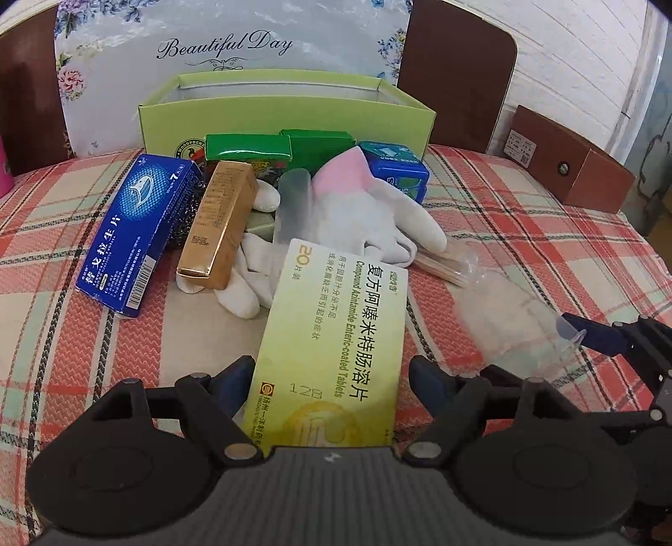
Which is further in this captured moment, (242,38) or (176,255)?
(242,38)

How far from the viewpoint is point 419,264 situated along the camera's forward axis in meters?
0.231

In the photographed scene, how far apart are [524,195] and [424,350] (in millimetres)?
336

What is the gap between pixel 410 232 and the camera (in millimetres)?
230

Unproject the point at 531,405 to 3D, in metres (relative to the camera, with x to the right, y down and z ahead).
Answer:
(0.058, 0.035, 0.072)

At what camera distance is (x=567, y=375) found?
7.19 inches

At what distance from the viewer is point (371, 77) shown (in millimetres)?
351

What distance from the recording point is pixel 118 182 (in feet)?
0.855

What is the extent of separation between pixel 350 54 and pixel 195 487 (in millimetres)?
441

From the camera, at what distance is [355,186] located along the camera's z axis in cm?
24.0

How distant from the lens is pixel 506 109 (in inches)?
17.48

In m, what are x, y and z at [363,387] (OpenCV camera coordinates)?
(0.013, 0.042, 0.123)

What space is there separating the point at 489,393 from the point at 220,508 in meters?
0.081

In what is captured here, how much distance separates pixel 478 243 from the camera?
0.908 feet

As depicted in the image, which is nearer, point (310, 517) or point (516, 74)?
point (310, 517)

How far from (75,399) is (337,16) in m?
0.457

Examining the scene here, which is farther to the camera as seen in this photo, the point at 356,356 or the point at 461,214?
the point at 461,214

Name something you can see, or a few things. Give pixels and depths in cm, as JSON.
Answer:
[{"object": "flowered bag", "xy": [231, 46], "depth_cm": 28.5}, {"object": "blue medicine box", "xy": [139, 235], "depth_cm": 16.5}, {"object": "yellow-green medicine box", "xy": [332, 336], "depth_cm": 13.1}, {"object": "white glove", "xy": [378, 219], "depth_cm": 22.0}, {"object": "open lime-green box", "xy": [286, 118], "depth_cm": 23.7}, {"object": "blue tin", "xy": [395, 168], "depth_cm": 24.0}]
